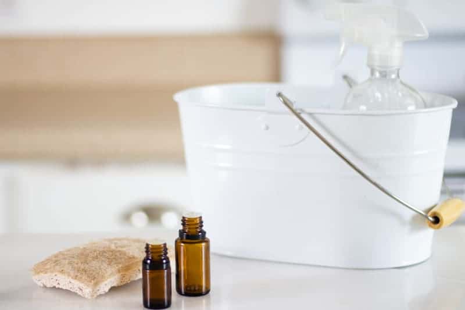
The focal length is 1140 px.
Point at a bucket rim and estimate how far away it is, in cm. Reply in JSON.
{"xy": [305, 110], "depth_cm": 105.2}
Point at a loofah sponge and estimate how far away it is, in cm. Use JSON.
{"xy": [93, 266], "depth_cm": 102.9}
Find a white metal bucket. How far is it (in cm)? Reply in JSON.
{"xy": [309, 179], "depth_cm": 108.3}
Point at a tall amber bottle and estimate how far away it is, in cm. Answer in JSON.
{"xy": [192, 257], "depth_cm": 101.4}
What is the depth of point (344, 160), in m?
1.056
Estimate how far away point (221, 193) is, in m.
1.132
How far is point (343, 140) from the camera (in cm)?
105.9
